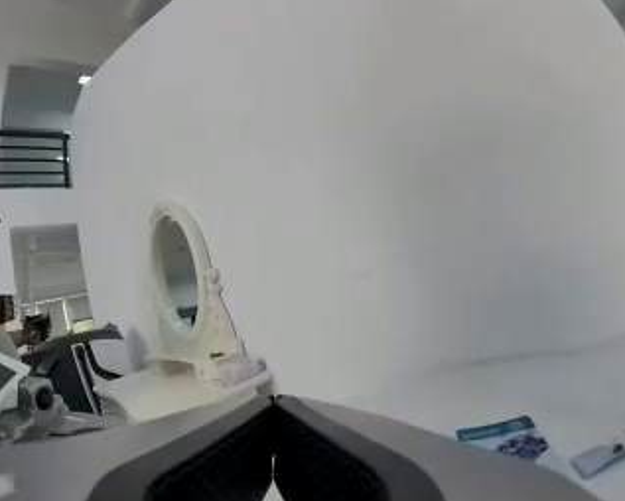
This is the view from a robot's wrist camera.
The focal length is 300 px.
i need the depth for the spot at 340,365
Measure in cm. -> 85.0 cm
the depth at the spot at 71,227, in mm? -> 2910 mm
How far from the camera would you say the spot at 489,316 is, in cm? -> 60.5 cm
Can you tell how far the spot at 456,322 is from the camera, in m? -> 0.650 m
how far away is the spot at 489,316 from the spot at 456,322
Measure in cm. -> 7.7 cm
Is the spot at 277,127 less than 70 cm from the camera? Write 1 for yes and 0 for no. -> 0
